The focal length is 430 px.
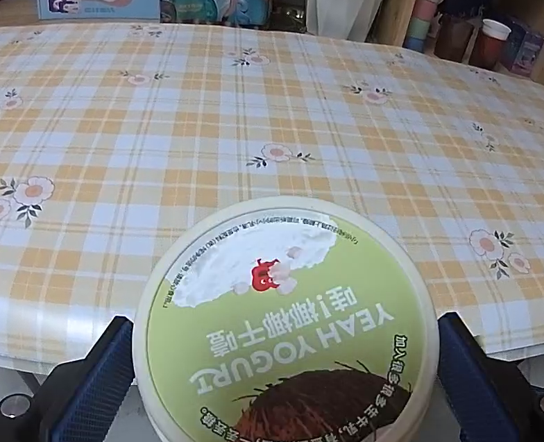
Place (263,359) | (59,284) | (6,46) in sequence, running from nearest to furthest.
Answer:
(263,359), (59,284), (6,46)

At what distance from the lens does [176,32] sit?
0.638 metres

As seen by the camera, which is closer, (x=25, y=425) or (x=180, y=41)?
(x=25, y=425)

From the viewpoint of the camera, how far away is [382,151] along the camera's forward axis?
1.522 ft

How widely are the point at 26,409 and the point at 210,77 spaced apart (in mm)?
515

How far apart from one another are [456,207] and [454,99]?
0.285 m

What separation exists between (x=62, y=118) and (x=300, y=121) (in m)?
0.272

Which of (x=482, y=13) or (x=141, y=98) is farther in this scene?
(x=482, y=13)

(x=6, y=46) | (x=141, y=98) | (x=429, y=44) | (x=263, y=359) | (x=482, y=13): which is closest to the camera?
(x=263, y=359)

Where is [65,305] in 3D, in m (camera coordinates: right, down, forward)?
(-0.145, 0.061, 0.272)

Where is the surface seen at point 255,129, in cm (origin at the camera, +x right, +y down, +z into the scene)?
(-1.8, -9.9, 45.7)

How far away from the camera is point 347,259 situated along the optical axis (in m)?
0.114

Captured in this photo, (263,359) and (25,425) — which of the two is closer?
(25,425)

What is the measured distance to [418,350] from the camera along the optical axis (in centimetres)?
10.0

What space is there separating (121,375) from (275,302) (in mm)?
46

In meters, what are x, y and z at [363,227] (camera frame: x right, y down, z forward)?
(0.026, 0.002, 0.121)

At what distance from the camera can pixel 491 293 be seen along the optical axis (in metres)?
0.335

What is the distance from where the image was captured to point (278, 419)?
9.3 centimetres

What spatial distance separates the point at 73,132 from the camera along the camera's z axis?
411mm

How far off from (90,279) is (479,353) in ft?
0.886

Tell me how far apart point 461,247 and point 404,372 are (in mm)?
310

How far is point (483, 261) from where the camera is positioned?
1.188ft

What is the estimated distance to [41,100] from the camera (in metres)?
0.448
